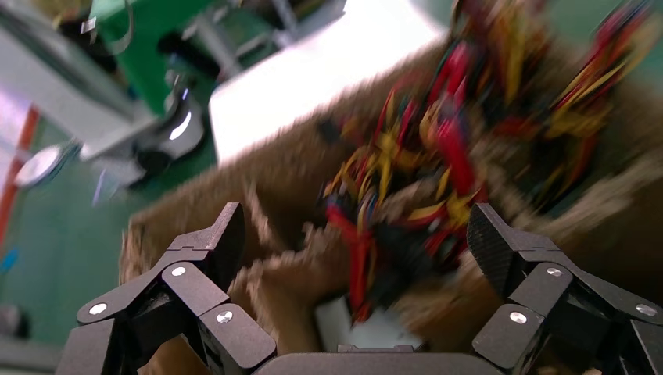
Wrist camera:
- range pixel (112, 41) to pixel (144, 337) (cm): 121.8
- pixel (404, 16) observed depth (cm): 75.0
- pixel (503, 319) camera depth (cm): 7.9
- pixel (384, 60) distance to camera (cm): 68.7
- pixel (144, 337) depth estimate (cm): 9.1
